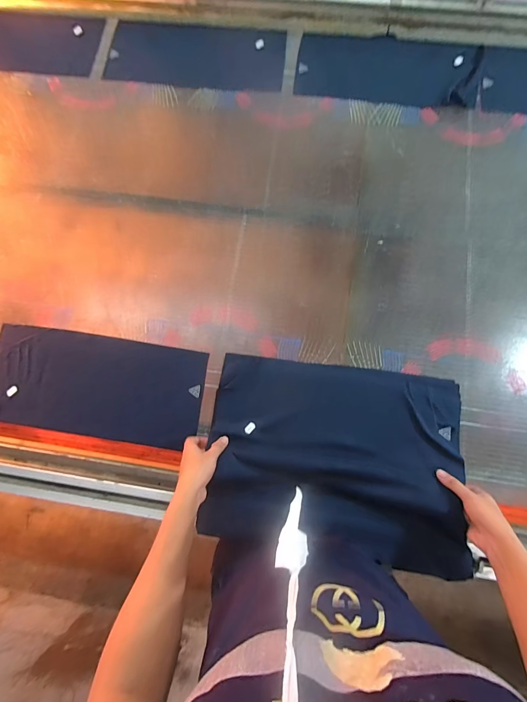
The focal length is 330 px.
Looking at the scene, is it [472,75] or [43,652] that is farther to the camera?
[43,652]

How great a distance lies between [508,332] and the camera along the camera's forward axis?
690 millimetres

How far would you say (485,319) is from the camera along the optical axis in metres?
0.69

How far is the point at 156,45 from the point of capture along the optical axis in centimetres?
92.4

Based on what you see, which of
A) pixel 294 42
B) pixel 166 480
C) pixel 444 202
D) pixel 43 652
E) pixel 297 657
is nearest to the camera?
pixel 297 657

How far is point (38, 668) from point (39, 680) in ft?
0.15

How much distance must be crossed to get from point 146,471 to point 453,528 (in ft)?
1.89

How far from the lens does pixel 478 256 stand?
732 millimetres

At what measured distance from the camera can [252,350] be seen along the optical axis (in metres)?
0.70

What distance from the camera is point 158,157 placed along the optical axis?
83.6 centimetres

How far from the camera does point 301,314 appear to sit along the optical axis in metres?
0.72

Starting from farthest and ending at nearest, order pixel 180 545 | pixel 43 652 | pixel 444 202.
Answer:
pixel 43 652
pixel 444 202
pixel 180 545

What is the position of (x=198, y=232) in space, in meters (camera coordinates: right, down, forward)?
(-0.152, -0.276, 0.769)

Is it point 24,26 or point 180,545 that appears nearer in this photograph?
point 180,545

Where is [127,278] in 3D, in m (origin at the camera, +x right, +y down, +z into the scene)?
(-0.311, -0.166, 0.757)

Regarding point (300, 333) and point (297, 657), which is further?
point (300, 333)

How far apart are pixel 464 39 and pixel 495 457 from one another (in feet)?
3.56

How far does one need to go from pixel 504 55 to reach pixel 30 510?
224.3 cm

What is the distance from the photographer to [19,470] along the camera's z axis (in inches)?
26.89

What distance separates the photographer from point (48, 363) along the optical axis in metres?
0.72

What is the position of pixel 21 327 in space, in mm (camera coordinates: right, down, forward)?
(-553, -53, 755)

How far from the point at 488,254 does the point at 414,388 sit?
1.159ft

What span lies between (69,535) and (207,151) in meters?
1.54
